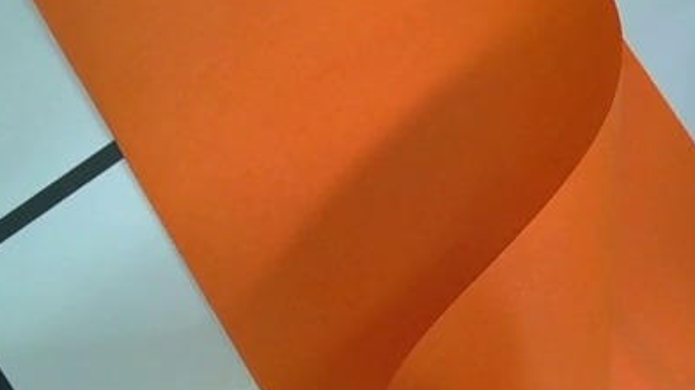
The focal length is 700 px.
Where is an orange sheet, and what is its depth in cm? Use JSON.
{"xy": [438, 206], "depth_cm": 13.4}
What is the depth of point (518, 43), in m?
0.138
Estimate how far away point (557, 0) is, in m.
0.140
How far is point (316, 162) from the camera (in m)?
0.135
